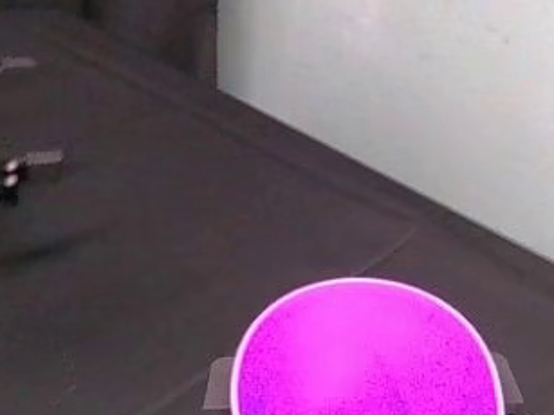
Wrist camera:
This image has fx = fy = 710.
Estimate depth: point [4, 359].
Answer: 38.6 cm
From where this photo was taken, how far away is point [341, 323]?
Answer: 18.3 cm
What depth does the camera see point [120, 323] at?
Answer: 41.6 cm
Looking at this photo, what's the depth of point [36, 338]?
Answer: 40.2 cm
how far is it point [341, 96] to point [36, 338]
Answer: 63.4 cm
